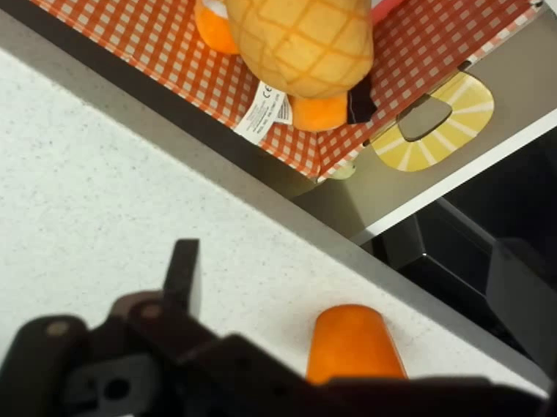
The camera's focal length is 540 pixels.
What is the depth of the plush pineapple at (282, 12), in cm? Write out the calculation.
Physical span ≈ 7.2 cm
Edges: (228, 12), (369, 12)
Apparent span = 369 - 228 = 141 px
Depth = focal length * physical span / apparent span = 540 * 7.2 / 141 = 27.6 cm
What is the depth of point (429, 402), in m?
0.092
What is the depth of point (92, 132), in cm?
28.6
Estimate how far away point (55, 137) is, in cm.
29.0
